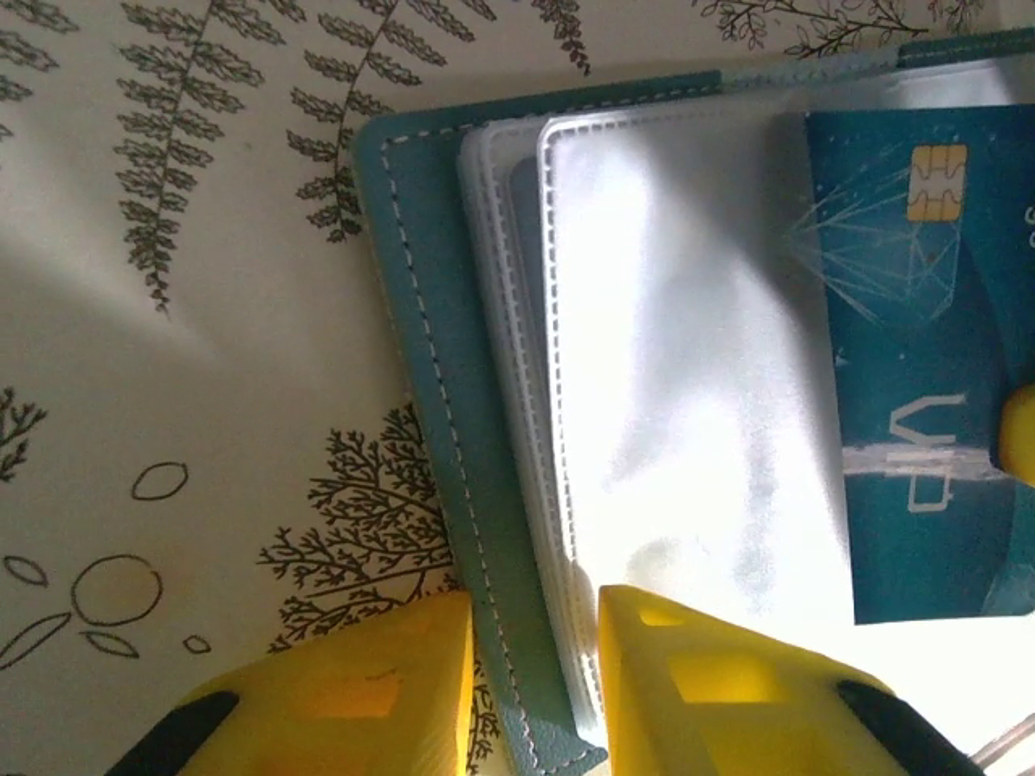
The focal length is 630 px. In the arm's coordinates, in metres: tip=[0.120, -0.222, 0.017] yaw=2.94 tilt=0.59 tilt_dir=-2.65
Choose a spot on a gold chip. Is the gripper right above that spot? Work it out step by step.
Gold chip: at (938, 175)
Going straight down, the gripper lands at: (526, 612)
Offset right in the picture ≈ 0.061 m
Offset up in the picture ≈ 0.066 m
Picture right, in the arm's axes = (cos(yaw), sin(yaw)) = (cos(2.94), sin(2.94)) = (-0.980, 0.200)
Picture up, in the arm's axes = (-sin(yaw), cos(yaw)) = (-0.200, -0.980)
Move = offset right × picture right + offset up × picture up = 0.061 × (-0.980, 0.200) + 0.066 × (-0.200, -0.980) = (-0.073, -0.052) m
Target = tip + move = (0.120, -0.222) + (-0.073, -0.052) = (0.047, -0.274) m
Length of the move = √((-0.073)² + (-0.052)²) = 0.090 m
Lined up (within 0.02 m)? 0.090 ≥ 0.02, so no
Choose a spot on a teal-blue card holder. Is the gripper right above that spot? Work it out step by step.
Teal-blue card holder: at (424, 372)
Going straight down, the gripper lands at: (526, 612)
Offset right in the picture ≈ -0.015 m
Offset up in the picture ≈ 0.037 m
Picture right, in the arm's axes = (cos(yaw), sin(yaw)) = (cos(2.94), sin(2.94)) = (-0.980, 0.200)
Picture up, in the arm's axes = (-sin(yaw), cos(yaw)) = (-0.200, -0.980)
Move = offset right × picture right + offset up × picture up = -0.015 × (-0.980, 0.200) + 0.037 × (-0.200, -0.980) = (0.007, -0.039) m
Target = tip + move = (0.120, -0.222) + (0.007, -0.039) = (0.127, -0.261) m
Length of the move = √(0.007² + (-0.039)²) = 0.040 m
Lined up (within 0.02 m)? 0.040 ≥ 0.02, so no
